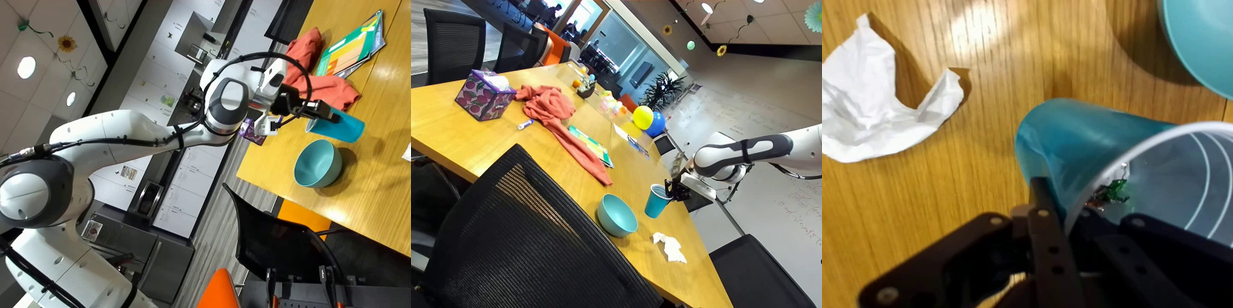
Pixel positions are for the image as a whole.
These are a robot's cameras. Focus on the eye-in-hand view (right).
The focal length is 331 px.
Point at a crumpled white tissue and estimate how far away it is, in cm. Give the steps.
Pixel: (864, 108)
Opposite edges: (837, 47), (911, 147)
Apparent size = sqrt((911 - 837)^2 + (147 - 47)^2) = 124 px
Real size: about 11.9 cm
Depth = focal length * real size / apparent size = 331 * 11.9 / 124 = 31.8 cm
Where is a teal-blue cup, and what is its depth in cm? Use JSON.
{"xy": [1079, 136], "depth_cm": 14.8}
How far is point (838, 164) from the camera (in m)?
0.41
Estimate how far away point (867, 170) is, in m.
0.40
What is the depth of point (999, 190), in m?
0.39
